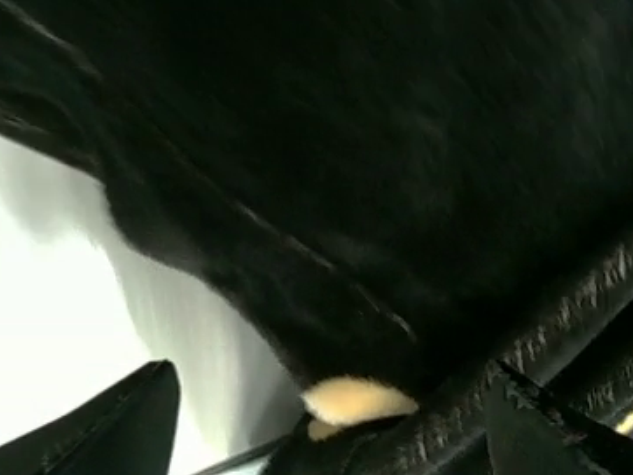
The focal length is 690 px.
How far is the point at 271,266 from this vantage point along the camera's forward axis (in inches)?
6.61

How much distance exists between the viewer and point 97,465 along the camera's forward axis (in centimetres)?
10.0

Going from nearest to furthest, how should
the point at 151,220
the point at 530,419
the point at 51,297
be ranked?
the point at 530,419, the point at 151,220, the point at 51,297

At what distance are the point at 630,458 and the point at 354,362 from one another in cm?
10.4

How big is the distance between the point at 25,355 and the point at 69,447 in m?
0.130

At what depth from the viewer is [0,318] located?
0.676 ft

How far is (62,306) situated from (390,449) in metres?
0.112

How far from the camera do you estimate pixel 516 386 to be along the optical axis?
12.5 cm

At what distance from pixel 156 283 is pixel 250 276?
73 millimetres

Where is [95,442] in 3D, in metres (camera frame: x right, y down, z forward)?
(-0.033, 0.031, 0.099)

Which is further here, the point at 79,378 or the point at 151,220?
the point at 79,378

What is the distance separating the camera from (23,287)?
20.9cm

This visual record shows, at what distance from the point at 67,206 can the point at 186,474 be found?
4.33 inches

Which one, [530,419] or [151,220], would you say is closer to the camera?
[530,419]

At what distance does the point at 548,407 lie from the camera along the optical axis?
112mm

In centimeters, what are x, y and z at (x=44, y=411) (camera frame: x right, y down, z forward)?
(-8.8, 5.7, 21.8)

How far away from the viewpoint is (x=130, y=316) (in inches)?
9.07

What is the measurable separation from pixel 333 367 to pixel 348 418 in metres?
0.023

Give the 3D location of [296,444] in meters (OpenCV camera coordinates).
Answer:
(-0.007, 0.076, 0.244)

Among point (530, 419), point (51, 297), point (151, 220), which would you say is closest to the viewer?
point (530, 419)

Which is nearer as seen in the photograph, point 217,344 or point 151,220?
point 151,220

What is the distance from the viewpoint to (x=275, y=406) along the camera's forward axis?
0.272 m

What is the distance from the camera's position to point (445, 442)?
7.27 inches
